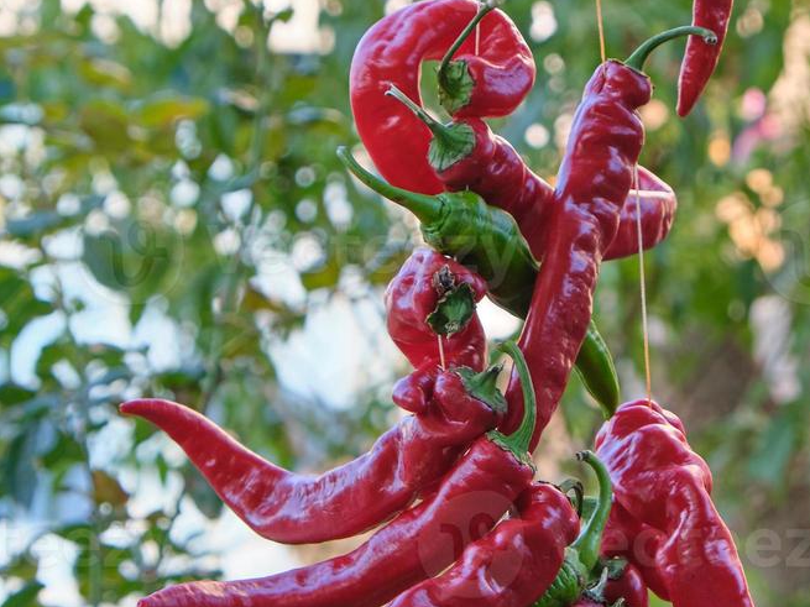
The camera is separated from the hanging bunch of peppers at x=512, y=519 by 59.5 cm.
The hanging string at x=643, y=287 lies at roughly 63.2 cm from the camera.
